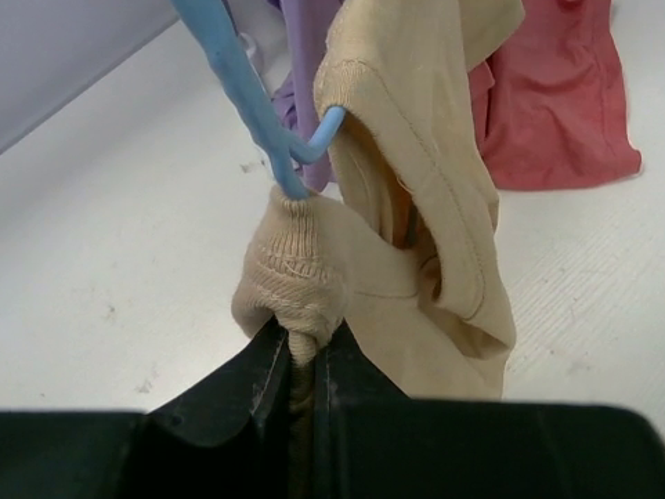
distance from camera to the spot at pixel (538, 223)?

46.7 cm

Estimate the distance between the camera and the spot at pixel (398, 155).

14.0 cm

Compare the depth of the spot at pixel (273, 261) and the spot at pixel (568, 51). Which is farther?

the spot at pixel (568, 51)

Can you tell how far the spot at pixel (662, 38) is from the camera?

53.2 cm

